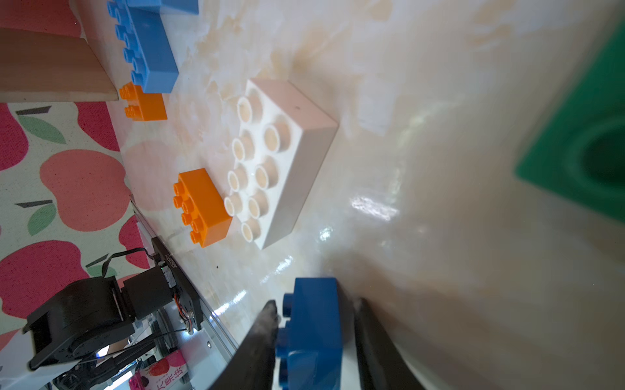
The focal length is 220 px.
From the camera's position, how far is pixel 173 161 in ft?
0.726

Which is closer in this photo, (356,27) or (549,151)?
(549,151)

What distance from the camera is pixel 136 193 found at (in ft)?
1.490

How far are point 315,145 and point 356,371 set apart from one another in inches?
4.15

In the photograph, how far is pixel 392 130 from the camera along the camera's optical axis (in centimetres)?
6.8

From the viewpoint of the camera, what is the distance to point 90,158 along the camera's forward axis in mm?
506

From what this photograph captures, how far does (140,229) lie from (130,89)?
0.481 meters

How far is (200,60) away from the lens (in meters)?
0.136

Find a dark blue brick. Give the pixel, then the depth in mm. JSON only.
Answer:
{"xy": [312, 331], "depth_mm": 81}

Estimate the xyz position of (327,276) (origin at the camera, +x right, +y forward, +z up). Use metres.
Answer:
(0.008, 0.105, -0.038)

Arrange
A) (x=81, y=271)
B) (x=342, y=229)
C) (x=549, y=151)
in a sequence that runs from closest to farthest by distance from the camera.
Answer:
(x=549, y=151)
(x=342, y=229)
(x=81, y=271)

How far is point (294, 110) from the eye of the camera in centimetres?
7.3

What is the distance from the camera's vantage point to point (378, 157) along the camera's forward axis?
7.3 cm

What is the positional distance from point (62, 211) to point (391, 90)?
2.433 ft

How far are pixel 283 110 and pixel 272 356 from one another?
85 mm

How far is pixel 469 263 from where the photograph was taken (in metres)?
0.062

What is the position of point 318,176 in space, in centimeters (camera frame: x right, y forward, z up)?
(0.3, 9.3, 0.6)
